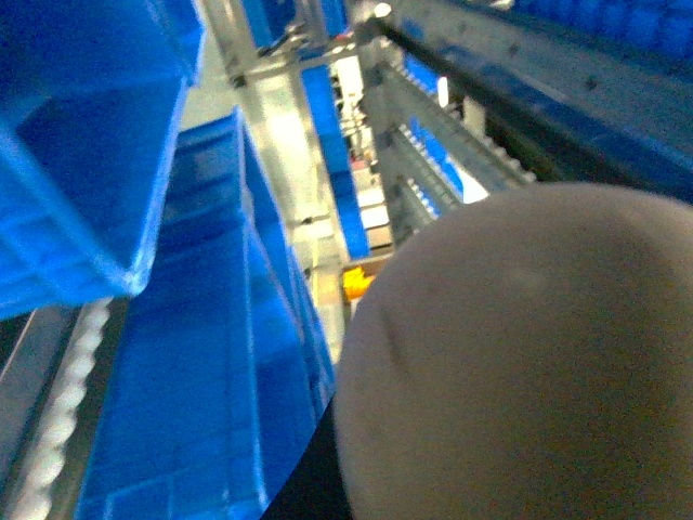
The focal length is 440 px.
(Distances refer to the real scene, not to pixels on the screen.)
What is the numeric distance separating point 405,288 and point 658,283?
39 mm

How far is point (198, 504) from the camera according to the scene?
36.9cm

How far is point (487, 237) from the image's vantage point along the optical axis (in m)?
0.075

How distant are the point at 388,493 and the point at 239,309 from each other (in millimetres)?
486

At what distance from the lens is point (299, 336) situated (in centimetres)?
90.4

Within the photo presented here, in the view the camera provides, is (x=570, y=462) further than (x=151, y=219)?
No

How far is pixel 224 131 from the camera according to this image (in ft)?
2.966

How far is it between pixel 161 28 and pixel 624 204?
2.084 ft

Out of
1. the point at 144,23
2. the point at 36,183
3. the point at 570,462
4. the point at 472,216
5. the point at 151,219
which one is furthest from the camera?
the point at 144,23

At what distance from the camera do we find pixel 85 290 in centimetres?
23.8

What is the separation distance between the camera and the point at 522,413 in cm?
6.3

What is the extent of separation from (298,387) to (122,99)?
0.551 meters

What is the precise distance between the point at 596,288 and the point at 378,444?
4.3 cm

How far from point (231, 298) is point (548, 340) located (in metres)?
0.521

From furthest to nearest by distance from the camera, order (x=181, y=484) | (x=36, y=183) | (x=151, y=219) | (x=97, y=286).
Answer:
1. (x=181, y=484)
2. (x=151, y=219)
3. (x=97, y=286)
4. (x=36, y=183)

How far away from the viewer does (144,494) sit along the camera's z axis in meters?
0.380

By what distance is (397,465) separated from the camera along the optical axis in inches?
2.76

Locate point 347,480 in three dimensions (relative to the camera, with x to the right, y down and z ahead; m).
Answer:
(-0.001, 0.037, 0.076)

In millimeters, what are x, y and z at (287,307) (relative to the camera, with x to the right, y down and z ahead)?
(-131, 72, 850)

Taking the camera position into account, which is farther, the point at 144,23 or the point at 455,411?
the point at 144,23

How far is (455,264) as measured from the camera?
7.6cm

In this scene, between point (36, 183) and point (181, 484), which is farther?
point (181, 484)

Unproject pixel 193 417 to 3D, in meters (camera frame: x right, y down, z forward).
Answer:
(-0.159, 0.146, 0.426)
